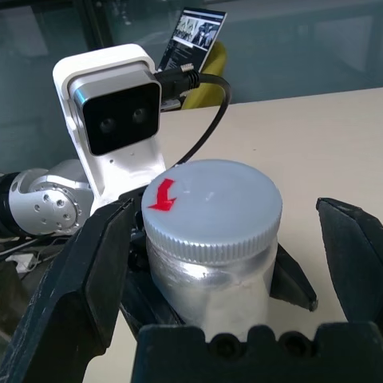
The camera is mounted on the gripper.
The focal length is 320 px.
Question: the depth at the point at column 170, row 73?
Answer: Close to 18.5 cm.

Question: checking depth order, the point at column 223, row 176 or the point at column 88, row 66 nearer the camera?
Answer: The closer one is the point at column 223, row 176.

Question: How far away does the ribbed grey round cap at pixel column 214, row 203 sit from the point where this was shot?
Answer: Around 12.2 cm.

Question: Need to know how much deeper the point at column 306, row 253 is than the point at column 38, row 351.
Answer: Roughly 25.2 cm.

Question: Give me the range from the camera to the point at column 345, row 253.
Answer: 9.9 cm or so.

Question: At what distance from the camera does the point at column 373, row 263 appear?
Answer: I'd say 8.3 cm.

